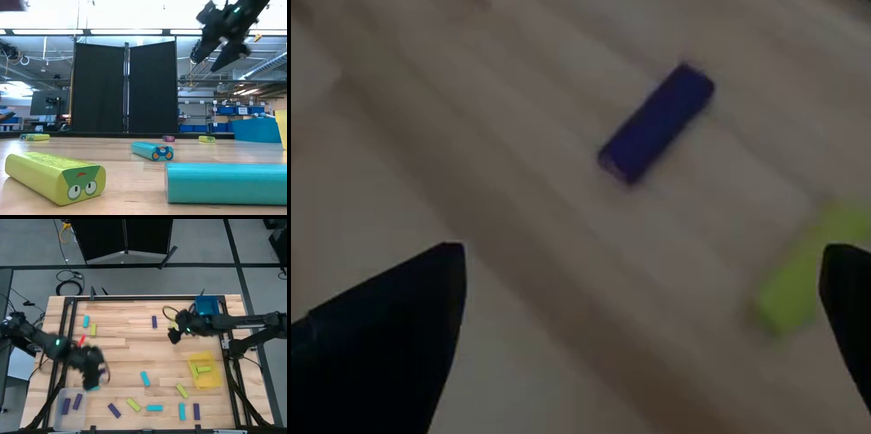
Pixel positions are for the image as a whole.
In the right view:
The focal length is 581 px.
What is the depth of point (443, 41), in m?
0.36
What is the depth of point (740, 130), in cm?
32.6
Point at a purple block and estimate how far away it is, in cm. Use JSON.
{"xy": [658, 121], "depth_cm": 31.4}
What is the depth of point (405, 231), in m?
0.31
